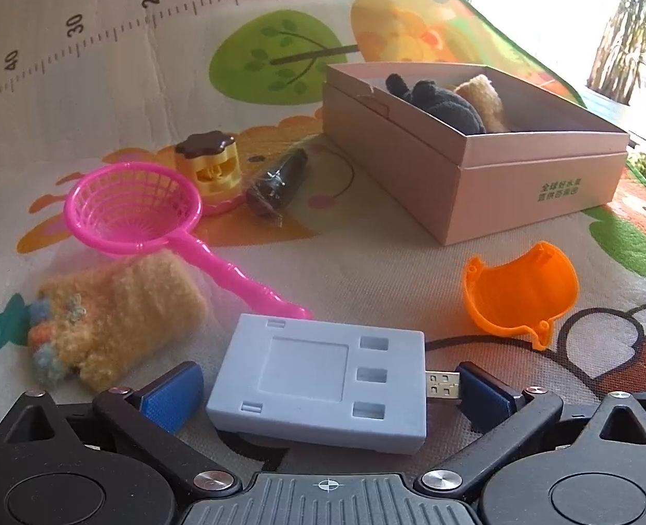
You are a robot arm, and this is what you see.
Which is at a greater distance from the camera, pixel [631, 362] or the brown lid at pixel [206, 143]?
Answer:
The brown lid at pixel [206, 143]
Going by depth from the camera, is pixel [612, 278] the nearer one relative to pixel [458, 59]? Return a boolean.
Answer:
True
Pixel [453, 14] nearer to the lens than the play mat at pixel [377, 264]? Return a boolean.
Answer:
False
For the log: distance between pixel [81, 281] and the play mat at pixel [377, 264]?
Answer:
15.8 cm
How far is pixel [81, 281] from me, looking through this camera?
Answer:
17.0 cm
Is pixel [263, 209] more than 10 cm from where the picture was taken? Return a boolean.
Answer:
True
